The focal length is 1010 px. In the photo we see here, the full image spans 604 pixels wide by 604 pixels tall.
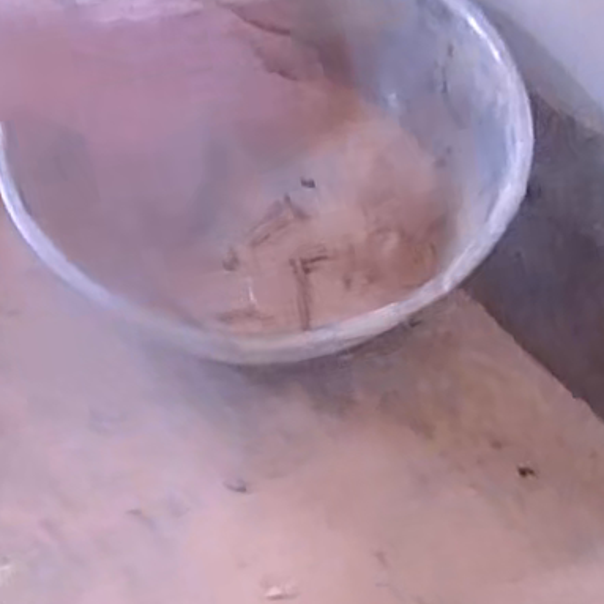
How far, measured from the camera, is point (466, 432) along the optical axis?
0.542m

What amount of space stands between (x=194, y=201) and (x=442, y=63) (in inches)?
6.50

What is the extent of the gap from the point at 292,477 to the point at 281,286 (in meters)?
0.110

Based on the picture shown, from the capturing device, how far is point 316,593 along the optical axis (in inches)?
19.38

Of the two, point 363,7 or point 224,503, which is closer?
point 224,503

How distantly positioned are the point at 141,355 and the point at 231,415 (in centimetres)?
6.1

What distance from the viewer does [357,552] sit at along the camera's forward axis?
50.2cm

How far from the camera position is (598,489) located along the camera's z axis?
0.522 metres

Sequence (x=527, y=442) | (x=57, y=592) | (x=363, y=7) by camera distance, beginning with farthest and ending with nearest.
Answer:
(x=363, y=7) > (x=527, y=442) > (x=57, y=592)

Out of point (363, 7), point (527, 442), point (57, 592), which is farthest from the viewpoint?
point (363, 7)

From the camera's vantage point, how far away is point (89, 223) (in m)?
0.562

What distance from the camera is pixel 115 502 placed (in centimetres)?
51.1

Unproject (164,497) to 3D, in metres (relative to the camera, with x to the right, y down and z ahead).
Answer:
(-0.070, 0.100, 0.512)

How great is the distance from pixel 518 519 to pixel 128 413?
210 millimetres

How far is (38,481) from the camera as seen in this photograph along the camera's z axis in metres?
0.514

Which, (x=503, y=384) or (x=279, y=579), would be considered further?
(x=503, y=384)

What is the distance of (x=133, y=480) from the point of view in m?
0.517

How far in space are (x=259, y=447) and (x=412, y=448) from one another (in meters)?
0.081

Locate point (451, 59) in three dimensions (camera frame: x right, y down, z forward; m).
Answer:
(0.086, -0.139, 0.587)

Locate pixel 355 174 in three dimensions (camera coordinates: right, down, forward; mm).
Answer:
(32, -77, 612)

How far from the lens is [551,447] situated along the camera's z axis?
1.758 feet

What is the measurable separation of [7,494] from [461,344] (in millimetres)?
257

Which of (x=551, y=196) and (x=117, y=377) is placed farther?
(x=551, y=196)
